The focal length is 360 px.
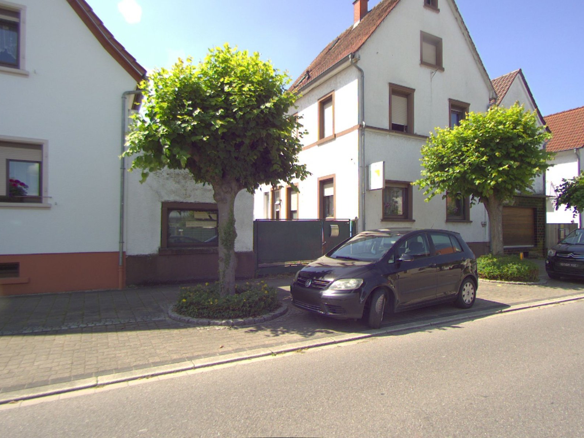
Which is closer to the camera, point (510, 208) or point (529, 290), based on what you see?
point (529, 290)

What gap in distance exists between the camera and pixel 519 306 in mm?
7428

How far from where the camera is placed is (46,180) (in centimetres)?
816

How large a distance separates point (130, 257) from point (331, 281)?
19.0 feet

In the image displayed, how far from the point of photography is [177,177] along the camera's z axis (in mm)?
9728

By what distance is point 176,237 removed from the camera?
9854mm

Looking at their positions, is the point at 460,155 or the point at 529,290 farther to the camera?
the point at 460,155

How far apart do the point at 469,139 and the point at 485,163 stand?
81 centimetres

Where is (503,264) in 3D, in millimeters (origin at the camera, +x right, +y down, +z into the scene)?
(6117, 1265, 10497)

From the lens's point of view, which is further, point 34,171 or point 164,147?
point 34,171

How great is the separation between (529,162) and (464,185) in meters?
1.94

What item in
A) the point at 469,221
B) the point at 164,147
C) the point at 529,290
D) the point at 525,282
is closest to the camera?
the point at 164,147

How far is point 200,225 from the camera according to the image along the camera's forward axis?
405 inches

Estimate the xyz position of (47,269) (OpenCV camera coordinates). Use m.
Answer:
(-5.62, 1.11, 8.14)

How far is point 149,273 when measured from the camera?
922cm

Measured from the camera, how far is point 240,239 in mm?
10603

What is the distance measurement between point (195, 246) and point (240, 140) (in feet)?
13.3

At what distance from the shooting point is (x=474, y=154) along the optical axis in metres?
10.5

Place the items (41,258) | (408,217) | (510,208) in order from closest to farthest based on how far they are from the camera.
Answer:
(41,258)
(408,217)
(510,208)

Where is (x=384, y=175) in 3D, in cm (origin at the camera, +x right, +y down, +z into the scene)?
(343, -156, 1344)

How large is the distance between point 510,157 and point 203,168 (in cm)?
909

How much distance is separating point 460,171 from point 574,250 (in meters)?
4.00

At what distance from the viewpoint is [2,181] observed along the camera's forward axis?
7908 mm
